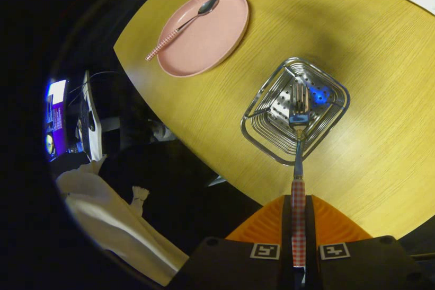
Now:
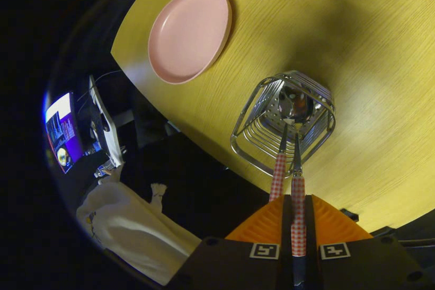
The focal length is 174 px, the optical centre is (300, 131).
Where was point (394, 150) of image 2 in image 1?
[392, 151]
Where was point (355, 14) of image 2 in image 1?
[355, 28]
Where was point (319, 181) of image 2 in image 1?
[318, 188]
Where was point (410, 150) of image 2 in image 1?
[407, 151]
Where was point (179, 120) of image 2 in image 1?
[173, 120]
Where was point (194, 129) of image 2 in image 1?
[188, 130]
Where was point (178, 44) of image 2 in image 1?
[190, 41]
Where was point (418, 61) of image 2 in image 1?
[408, 68]
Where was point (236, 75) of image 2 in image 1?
[243, 75]
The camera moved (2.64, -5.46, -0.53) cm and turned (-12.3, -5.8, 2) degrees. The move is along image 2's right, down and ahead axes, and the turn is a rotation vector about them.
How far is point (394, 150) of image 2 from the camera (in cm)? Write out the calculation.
Match in image 1: (392, 151)
Lens distortion: too large to triangulate
Estimated depth ≈ 23.9 cm
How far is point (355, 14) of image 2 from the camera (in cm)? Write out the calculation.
Match in image 1: (355, 28)
Lens distortion: too large to triangulate
Estimated depth ≈ 16.8 cm
